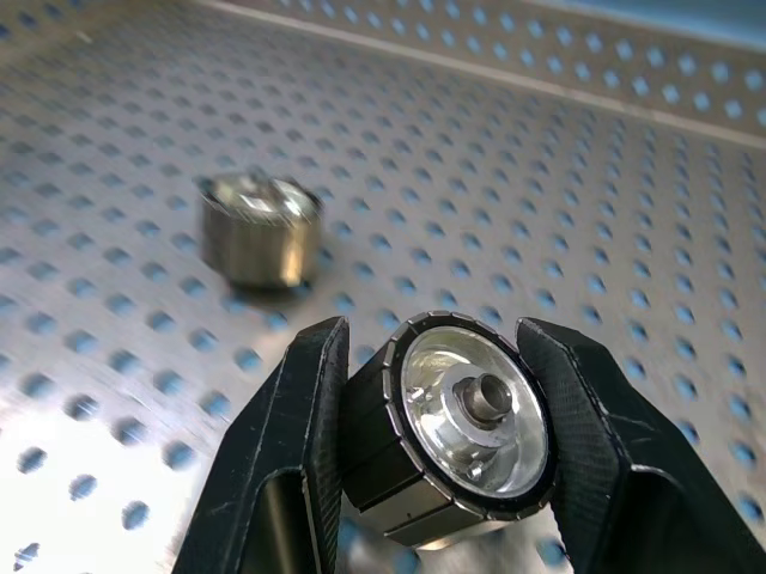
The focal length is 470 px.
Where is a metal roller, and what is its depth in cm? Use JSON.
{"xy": [448, 449], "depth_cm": 8.2}
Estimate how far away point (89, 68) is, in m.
0.253
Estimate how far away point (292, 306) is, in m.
0.157
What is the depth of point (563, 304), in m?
0.168
